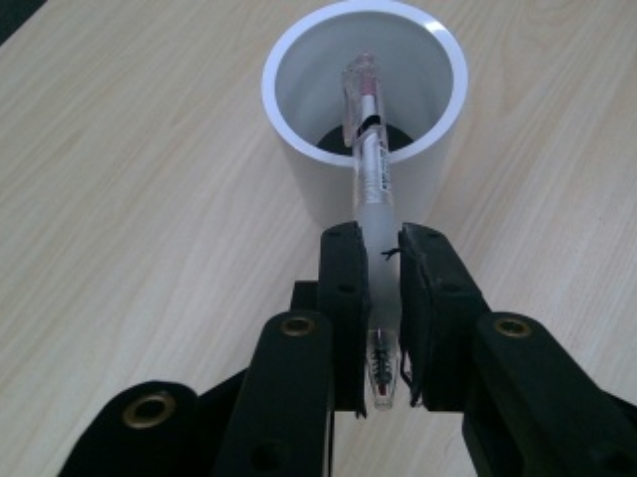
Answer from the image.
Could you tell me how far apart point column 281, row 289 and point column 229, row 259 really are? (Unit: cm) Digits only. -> 3.7
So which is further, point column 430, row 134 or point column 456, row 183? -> point column 456, row 183
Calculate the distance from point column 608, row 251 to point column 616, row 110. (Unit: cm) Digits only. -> 9.6
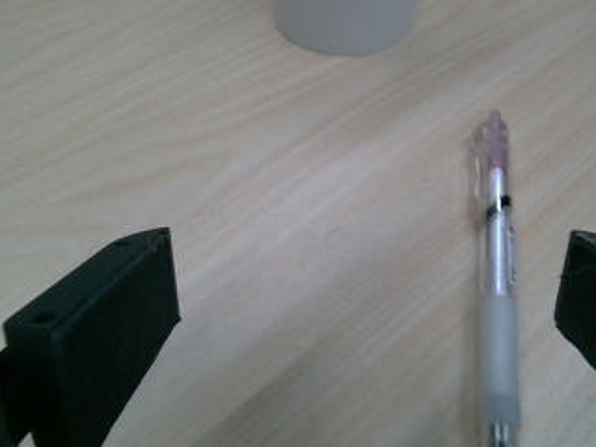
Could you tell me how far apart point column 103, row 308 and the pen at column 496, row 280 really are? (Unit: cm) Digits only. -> 12.2
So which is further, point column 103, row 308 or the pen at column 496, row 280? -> pen at column 496, row 280
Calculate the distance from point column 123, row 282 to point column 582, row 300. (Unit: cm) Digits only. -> 8.8
